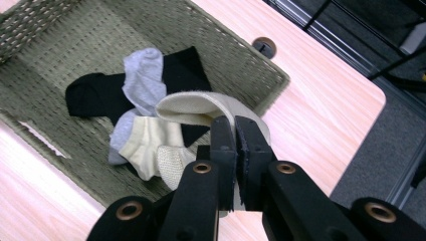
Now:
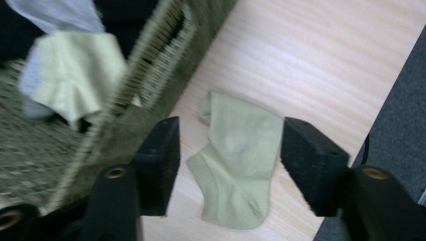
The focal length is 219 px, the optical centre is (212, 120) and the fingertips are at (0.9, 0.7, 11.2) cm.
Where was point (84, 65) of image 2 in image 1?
[161, 139]
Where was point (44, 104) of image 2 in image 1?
[124, 157]
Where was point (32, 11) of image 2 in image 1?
[134, 97]
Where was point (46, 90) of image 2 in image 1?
[129, 149]
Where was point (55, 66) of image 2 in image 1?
[141, 136]
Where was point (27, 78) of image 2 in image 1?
[116, 137]
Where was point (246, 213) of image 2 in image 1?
out of view
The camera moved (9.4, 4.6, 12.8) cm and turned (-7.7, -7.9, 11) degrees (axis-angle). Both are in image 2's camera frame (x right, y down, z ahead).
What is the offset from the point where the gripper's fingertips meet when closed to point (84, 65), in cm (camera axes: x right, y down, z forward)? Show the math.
Same point in image 1: (161, 139)
Lens distortion: small
Corrected for the turn = (161, 139) rotated by (7.7, 7.9, -11) degrees = (194, 116)
Disparity in x = 194 - 84 = 110 px
Pixels from centre = 194 - 212 = -18 px
Depth = (focal length · move right - pixels from centre · move ahead) / disparity = (219 · 9.4 - (-18) · 12.8) / 110 = (2058.6 - (-230.4)) / 110 = 2289 / 110 = 20.8 cm
Right of the camera ≈ -12.3 cm
Down from the camera ≈ -5.3 cm
From the fingertips = (right, down, depth) - fingertips = (-12.3, -5.3, 20.8) - (0.9, 0.7, 11.2) = (-13.2, -6.0, 9.6) cm
Between the fingers? no
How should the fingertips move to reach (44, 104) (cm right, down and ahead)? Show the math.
Same point in image 1: (124, 157)
Lens distortion: small
Corrected for the turn = (124, 157) rotated by (7.7, 7.9, -11) degrees = (164, 139)
Disparity in x = 164 - 44 = 120 px
Pixels from centre = 164 - 212 = -48 px
Depth = (focal length · move right - pixels from centre · move ahead) / disparity = (219 · 9.4 - (-48) · 12.8) / 120 = (2058.6 - (-614.4)) / 120 = 2673 / 120 = 22.3 cm
Right of the camera ≈ -17.3 cm
Down from the camera ≈ -1.6 cm
From the fingertips = (right, down, depth) - fingertips = (-17.3, -1.6, 22.3) - (0.9, 0.7, 11.2) = (-18.2, -2.3, 11.1) cm
Between the fingers? no
